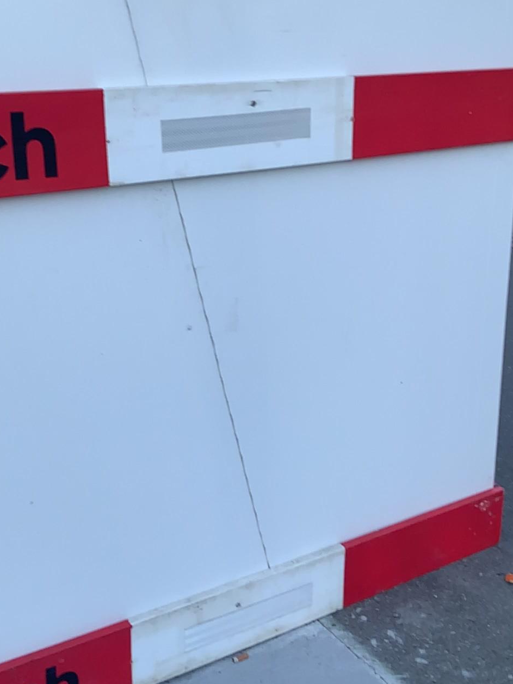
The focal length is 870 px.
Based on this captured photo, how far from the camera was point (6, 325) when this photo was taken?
131cm

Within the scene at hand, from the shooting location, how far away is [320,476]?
177 cm

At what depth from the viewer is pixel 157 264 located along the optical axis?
143 cm

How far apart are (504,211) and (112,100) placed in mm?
936

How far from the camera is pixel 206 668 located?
1.71m

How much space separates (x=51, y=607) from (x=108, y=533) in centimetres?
16

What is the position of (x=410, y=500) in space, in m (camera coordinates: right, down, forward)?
(0.34, 0.35, 1.95)

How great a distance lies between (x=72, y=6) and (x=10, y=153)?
0.24 m

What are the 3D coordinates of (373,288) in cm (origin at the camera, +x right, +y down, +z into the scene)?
(23, -11, 171)

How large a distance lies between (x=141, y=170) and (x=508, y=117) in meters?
0.86

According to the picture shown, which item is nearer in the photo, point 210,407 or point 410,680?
point 210,407

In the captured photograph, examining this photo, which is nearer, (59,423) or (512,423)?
(59,423)

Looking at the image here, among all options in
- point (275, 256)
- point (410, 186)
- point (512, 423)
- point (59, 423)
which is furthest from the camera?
point (512, 423)

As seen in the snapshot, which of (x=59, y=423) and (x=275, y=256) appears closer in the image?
(x=59, y=423)

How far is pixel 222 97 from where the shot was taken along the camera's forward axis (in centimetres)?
141

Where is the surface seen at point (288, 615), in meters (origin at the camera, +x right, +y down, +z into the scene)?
(0.06, 0.54, 1.77)

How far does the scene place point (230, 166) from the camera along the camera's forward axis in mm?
1438

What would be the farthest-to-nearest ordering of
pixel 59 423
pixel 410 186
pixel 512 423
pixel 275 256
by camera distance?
pixel 512 423 > pixel 410 186 > pixel 275 256 > pixel 59 423

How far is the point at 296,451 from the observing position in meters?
1.72

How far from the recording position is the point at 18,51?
1.21 m

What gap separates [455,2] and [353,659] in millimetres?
1289

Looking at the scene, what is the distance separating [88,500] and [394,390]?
69cm

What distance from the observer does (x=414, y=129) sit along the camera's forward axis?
165cm
